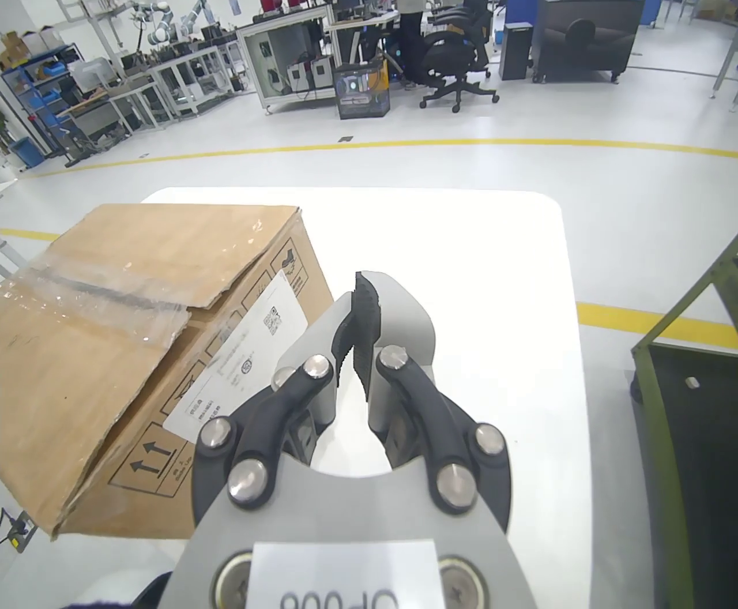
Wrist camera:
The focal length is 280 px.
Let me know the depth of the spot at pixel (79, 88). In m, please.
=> ~3.59 m
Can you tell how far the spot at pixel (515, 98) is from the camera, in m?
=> ~2.35 m
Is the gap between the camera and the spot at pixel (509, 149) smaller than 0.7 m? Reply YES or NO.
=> NO
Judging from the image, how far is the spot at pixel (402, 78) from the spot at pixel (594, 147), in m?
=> ~2.22 m
